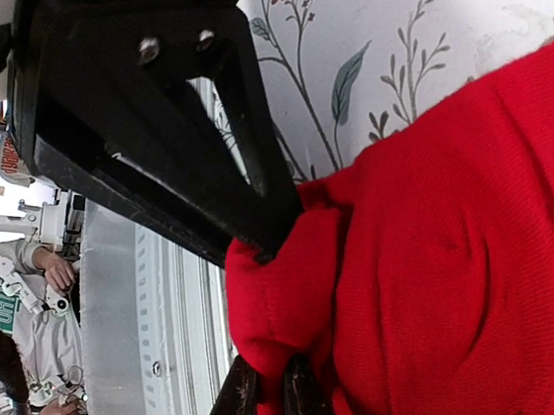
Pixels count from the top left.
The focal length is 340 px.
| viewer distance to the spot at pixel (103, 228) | 0.38 meters |
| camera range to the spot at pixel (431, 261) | 0.07 meters |
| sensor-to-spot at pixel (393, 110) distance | 0.09 meters |
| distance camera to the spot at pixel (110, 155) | 0.08 meters |
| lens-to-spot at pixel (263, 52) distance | 0.14 meters |
